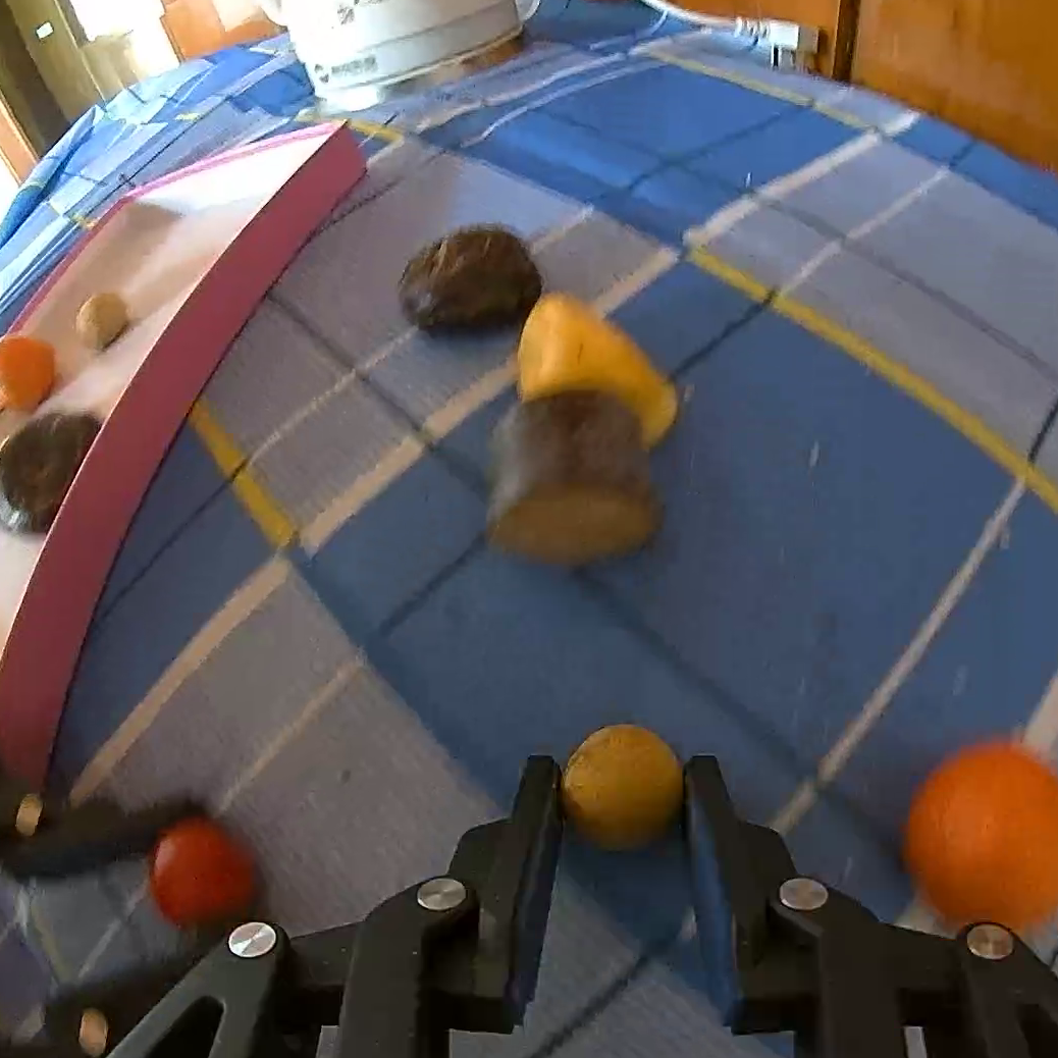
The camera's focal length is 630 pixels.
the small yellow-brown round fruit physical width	2.3 cm.
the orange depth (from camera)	9.1 cm.
